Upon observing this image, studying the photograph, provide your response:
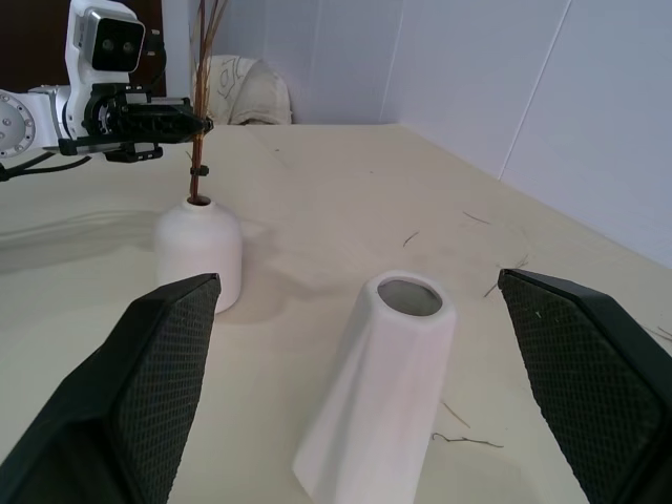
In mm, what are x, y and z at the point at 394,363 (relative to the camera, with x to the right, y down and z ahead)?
(32, 56, 204)

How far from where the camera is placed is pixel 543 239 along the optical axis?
611 millimetres

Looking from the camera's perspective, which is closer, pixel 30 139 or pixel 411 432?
pixel 411 432

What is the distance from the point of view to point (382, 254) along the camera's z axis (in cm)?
49.6

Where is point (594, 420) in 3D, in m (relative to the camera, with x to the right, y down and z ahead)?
(0.044, 0.028, 0.068)

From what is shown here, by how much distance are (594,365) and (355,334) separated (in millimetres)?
152

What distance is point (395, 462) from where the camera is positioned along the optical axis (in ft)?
0.73

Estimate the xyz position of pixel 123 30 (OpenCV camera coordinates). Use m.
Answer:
(-0.159, -0.169, 0.317)

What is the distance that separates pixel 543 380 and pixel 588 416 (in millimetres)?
14

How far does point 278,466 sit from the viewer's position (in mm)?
252

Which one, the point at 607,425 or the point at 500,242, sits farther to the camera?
the point at 500,242

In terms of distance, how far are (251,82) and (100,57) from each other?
104.5cm

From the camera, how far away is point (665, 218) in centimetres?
59.9

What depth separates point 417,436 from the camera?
221 millimetres

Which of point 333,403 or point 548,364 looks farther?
point 333,403

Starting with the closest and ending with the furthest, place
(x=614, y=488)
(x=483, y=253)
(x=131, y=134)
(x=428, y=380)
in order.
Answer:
(x=614, y=488), (x=428, y=380), (x=131, y=134), (x=483, y=253)

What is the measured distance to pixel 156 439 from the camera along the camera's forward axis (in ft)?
0.22

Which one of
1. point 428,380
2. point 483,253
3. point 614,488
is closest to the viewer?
point 614,488

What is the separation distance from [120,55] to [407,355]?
316 millimetres

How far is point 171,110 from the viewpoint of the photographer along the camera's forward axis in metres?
0.31

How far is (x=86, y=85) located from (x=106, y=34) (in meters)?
0.04

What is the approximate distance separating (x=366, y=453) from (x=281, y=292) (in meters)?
0.20

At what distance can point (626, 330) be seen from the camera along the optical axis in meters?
0.07
